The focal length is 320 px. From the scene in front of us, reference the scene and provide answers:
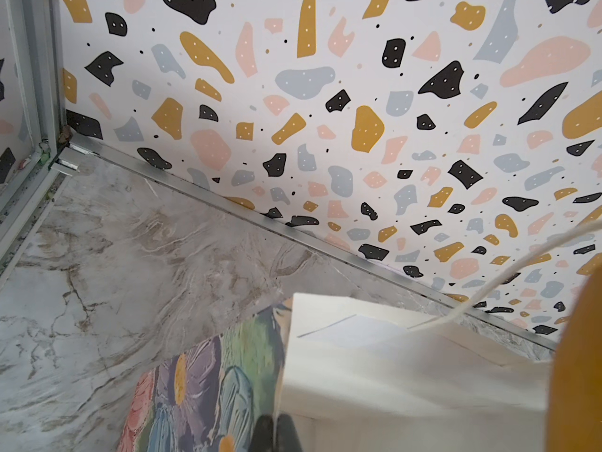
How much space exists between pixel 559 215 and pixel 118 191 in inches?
25.27

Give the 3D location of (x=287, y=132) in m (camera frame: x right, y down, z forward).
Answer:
(-0.021, -0.111, 0.426)

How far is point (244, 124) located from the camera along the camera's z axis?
416mm

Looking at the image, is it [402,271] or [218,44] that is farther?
[402,271]

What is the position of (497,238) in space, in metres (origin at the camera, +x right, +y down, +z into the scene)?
(0.326, 0.023, 0.568)

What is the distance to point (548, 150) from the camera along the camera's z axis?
1.462 feet

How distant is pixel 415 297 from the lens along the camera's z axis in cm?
60.1

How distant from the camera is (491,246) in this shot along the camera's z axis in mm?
584

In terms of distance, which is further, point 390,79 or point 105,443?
point 390,79

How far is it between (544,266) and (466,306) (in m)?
0.145

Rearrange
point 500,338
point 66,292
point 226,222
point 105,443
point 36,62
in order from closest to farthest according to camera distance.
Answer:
point 105,443 < point 66,292 < point 36,62 < point 226,222 < point 500,338

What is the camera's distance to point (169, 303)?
35.3 centimetres

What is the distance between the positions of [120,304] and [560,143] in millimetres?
558

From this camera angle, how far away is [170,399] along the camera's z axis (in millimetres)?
166

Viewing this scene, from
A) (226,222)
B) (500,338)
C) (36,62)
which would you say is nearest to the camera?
(36,62)

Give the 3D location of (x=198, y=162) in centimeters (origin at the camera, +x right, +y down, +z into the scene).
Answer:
(-15.2, -8.5, 45.8)

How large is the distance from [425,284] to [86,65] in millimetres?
658

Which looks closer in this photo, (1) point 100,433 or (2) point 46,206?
(1) point 100,433

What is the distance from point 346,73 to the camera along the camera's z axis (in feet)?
1.225

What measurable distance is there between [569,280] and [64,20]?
868 millimetres

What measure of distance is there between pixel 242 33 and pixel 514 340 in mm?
763

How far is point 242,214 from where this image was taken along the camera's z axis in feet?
1.632

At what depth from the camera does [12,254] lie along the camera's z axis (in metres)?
0.302
